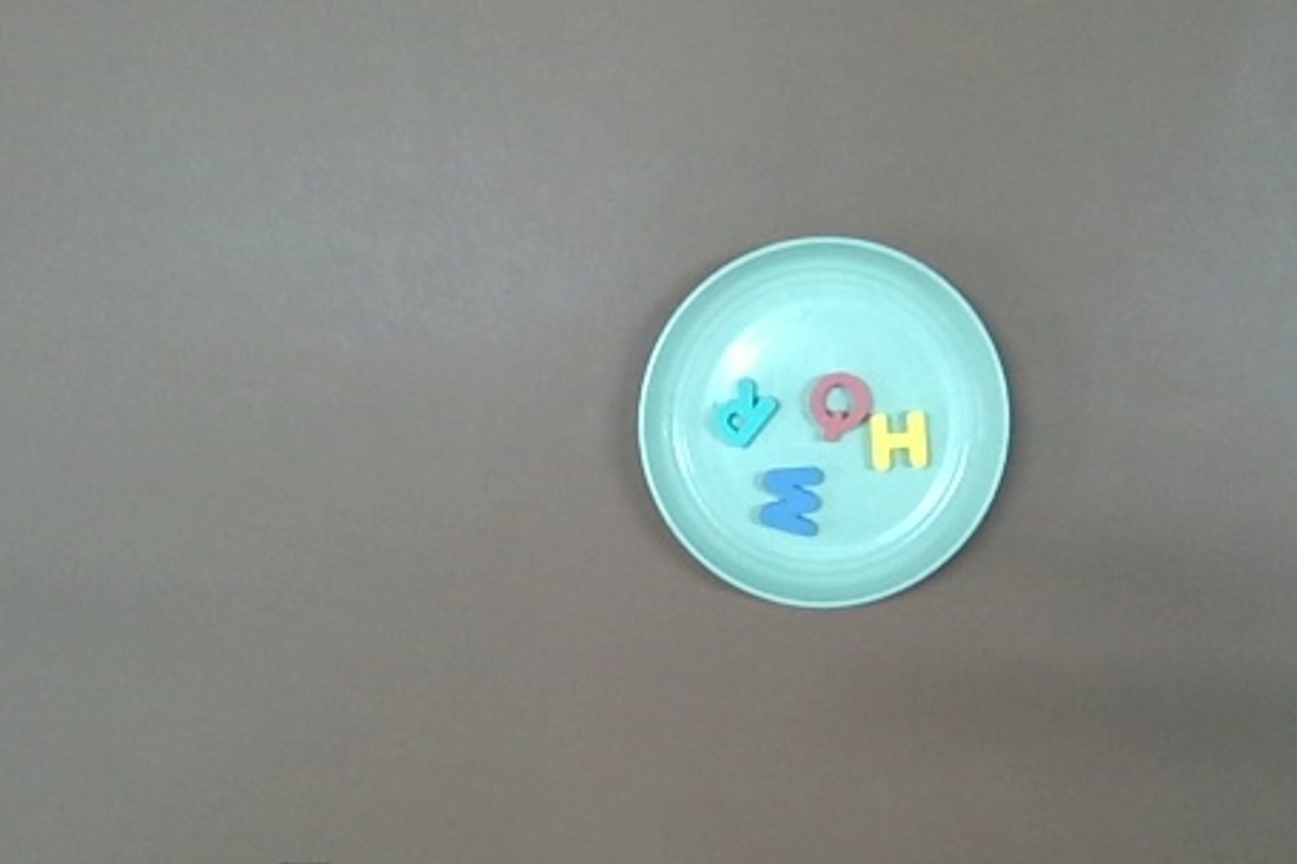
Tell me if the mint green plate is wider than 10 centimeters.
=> Yep
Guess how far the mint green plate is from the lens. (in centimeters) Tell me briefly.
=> It's roughly 61.0 centimeters from the lens.
